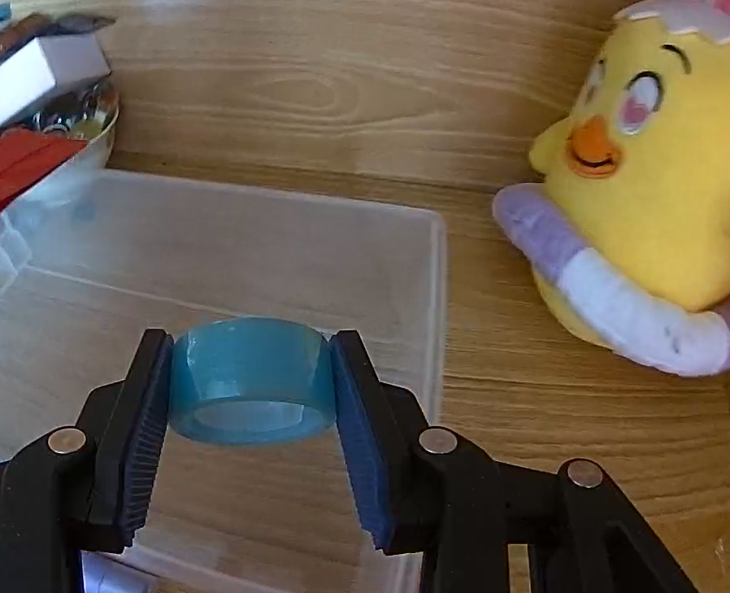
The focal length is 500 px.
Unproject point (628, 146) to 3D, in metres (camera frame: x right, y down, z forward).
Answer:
(0.118, -0.058, 0.191)

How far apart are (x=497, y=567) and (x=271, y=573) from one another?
14.9 centimetres

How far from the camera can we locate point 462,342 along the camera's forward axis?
0.265 meters

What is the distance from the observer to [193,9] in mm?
271

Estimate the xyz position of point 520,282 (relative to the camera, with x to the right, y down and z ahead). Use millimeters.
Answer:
(95, -6, 297)

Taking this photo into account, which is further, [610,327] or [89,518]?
[610,327]

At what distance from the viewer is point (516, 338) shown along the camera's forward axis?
0.269 meters

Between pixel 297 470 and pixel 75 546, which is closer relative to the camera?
pixel 75 546

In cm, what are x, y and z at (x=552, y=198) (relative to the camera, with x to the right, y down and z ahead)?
(9.4, -4.4, 23.3)

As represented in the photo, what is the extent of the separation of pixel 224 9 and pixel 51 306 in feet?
0.704

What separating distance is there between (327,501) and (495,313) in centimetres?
14.0

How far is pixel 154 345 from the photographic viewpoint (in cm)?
10.1

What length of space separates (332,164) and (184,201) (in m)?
0.152

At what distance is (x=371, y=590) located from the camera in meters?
0.178

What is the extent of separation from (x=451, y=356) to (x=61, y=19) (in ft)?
1.020

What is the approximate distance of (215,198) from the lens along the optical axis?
0.716 feet

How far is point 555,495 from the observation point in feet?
0.252

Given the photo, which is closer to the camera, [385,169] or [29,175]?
[29,175]

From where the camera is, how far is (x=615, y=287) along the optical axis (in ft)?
0.616

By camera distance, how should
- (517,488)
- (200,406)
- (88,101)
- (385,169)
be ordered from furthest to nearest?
(385,169) → (88,101) → (200,406) → (517,488)

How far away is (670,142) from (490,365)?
140mm

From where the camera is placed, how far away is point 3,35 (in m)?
0.220

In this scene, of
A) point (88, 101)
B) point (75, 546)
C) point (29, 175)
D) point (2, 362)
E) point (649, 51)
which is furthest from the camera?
point (88, 101)
